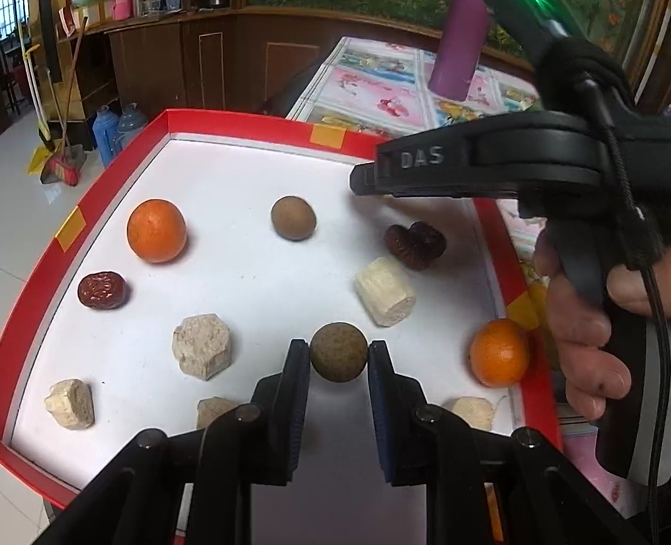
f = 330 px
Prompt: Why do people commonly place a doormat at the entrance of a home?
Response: A doormat allows people to wipe dirt and moisture from their shoes before they enter.

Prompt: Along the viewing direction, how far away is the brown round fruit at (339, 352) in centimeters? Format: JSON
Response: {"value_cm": 11.6}

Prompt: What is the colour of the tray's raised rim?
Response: The rim of the tray is mainly red, with a few yellow patches.

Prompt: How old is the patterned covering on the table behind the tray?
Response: The age of the table covering cannot be determined from the photo.

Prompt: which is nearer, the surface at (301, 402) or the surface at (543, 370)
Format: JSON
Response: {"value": "surface at (301, 402)"}

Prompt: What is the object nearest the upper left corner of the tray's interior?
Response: It is a round, orange citrus fruit.

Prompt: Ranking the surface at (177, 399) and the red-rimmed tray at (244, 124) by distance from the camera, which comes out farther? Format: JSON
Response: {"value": "red-rimmed tray at (244, 124)"}

